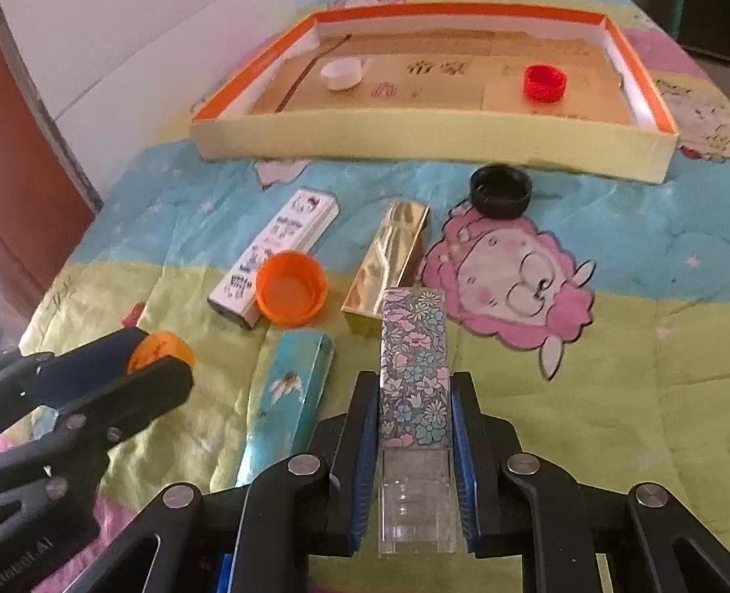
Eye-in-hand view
Q: Depth to the spot at pixel 388,587, please. Don't use digits.
A: Four inches.
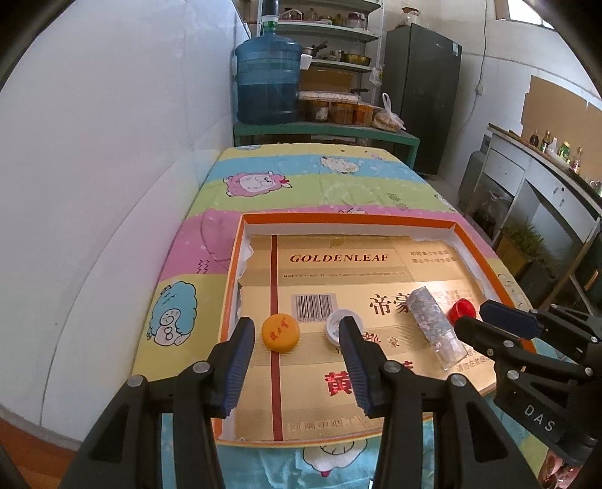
Q: Depth to the spot at pixel 411,167, please. Don't use digits.
A: Thirty-seven inches.
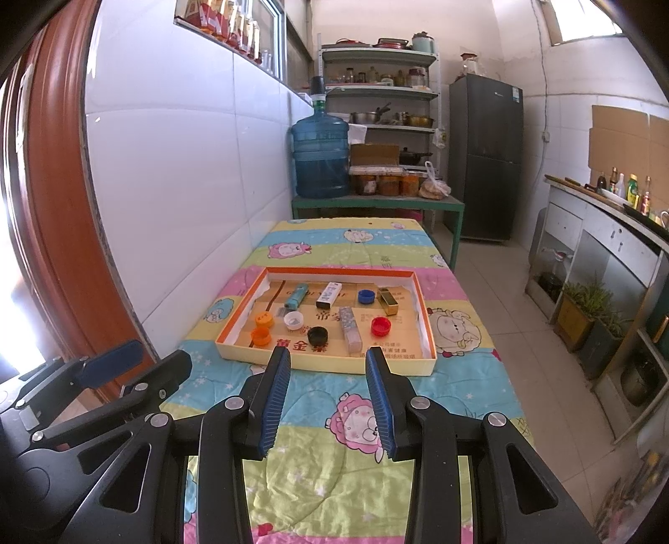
Q: Depth to the spot at pixel 180,416, please. Don't use digits.
A: Ten inches.
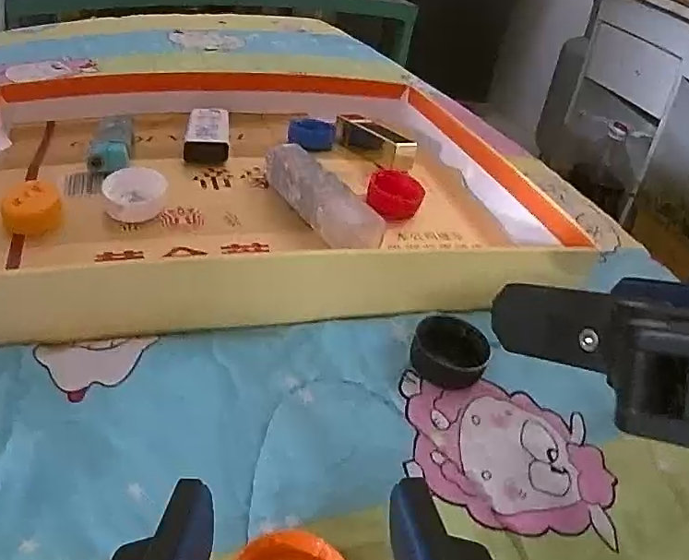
Q: Depth to the spot at pixel 140,483, please. Don't use digits.
A: Six inches.
